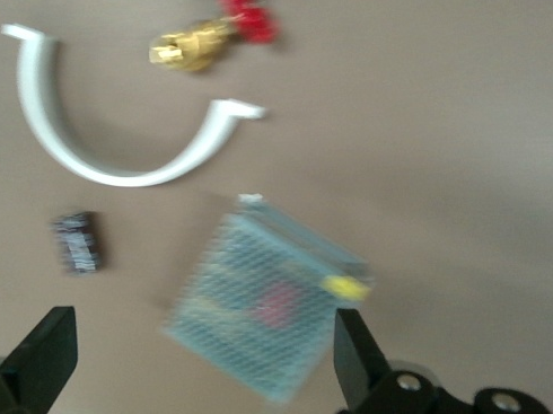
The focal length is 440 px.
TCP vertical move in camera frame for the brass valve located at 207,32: up
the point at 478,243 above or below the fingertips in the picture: above
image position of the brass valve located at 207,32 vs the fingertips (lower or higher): higher
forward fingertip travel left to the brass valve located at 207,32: 14.0 centimetres
